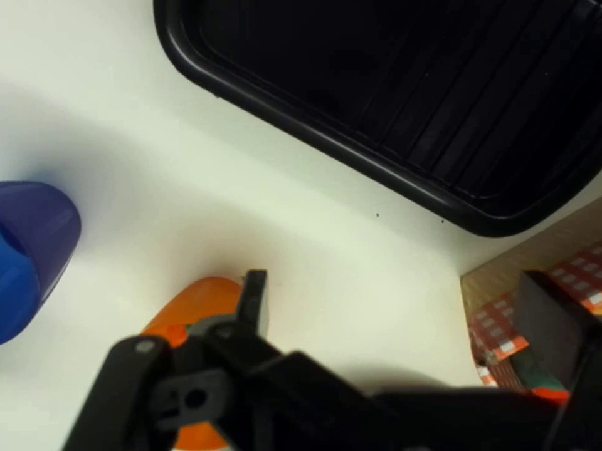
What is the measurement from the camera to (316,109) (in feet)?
0.85

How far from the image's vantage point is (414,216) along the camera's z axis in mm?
285

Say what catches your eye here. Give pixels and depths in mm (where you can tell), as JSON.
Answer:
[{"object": "red toy", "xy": [175, 336]}, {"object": "orange cup", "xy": [204, 301], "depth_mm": 253}]

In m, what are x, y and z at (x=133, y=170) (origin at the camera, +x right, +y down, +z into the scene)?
(-0.099, -0.033, 0.272)

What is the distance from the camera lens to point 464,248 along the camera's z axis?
293mm

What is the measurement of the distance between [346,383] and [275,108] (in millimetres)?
177

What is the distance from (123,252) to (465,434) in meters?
0.25

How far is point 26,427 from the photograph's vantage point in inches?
12.94

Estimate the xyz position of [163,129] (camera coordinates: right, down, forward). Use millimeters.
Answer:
(-79, -55, 266)

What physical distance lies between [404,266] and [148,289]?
166 millimetres

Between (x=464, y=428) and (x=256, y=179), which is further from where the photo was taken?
(x=256, y=179)

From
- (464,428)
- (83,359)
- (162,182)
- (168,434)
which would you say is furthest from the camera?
(83,359)

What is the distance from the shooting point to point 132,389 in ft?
0.31

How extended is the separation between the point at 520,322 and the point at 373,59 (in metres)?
0.16

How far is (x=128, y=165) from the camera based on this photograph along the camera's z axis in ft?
0.89

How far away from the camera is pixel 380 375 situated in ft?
1.06

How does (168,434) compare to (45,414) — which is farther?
(45,414)

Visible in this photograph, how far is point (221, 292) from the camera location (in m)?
0.27
